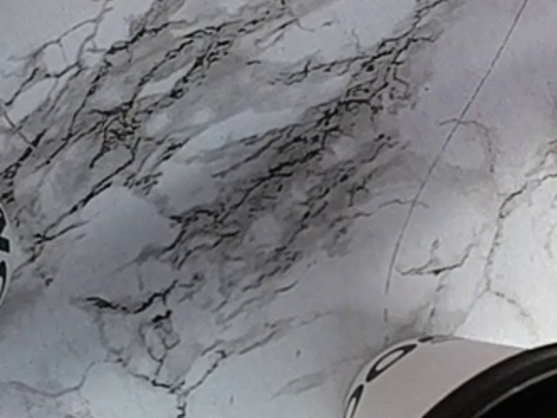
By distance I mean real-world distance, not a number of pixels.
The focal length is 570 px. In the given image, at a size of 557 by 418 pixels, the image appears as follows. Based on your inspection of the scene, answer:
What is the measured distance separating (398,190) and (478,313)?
57 millimetres

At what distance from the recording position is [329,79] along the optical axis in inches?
8.15

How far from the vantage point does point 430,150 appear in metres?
0.211

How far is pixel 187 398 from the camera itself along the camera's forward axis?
18.4cm

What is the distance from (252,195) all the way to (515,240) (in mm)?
106

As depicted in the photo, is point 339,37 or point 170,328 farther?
point 339,37

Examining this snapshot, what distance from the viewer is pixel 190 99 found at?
0.646ft

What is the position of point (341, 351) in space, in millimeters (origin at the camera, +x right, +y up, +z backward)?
(22, -50, -196)

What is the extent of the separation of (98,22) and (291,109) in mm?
78

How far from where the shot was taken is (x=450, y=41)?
0.219m

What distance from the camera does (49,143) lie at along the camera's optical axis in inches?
7.35

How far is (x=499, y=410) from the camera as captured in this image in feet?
0.279

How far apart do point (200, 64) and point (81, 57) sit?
0.043 m

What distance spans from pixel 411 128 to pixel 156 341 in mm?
121

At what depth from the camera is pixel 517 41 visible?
0.739 feet

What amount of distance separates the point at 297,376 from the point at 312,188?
0.218 feet

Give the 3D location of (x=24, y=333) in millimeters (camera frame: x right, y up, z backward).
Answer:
(-87, -40, -177)

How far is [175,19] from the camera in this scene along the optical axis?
20.0 centimetres

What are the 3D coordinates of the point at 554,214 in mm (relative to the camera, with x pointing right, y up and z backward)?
(115, 0, -218)

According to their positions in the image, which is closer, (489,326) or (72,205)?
(72,205)
